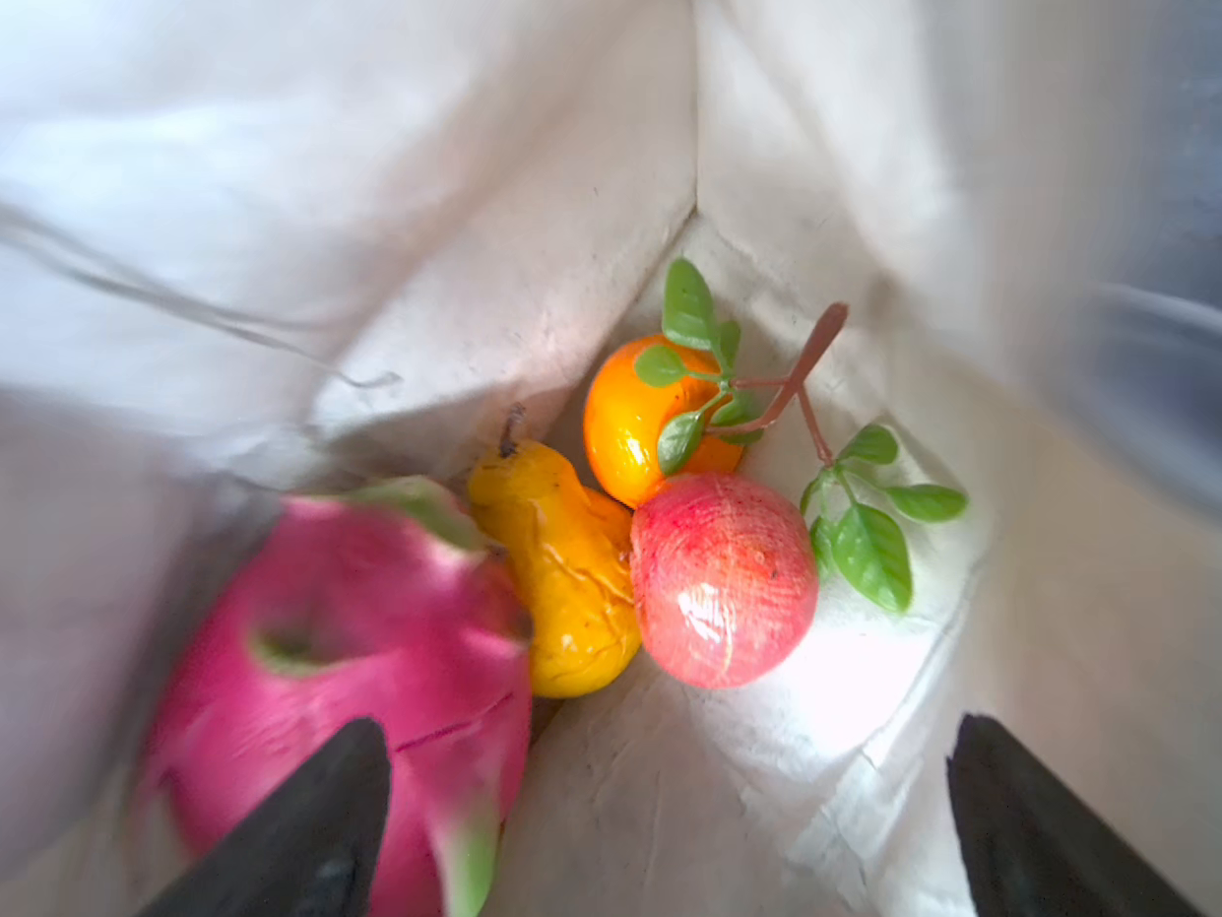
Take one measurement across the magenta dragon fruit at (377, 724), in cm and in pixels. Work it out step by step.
Actual size: about 8.6 cm
Endpoints: (208, 617), (510, 808)
Size in pixels = sqrt((510 - 208)^2 + (808 - 617)^2) = 357 px
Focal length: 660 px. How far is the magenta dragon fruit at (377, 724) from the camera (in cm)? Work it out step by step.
Depth = focal length * actual size / size in pixels = 660 * 8.6 / 357 = 15.9 cm
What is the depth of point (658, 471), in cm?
22.5
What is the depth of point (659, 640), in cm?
19.3
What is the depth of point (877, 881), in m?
0.182
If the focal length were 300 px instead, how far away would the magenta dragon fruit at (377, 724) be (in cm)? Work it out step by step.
Depth = focal length * actual size / size in pixels = 300 * 8.6 / 357 = 7.2 cm
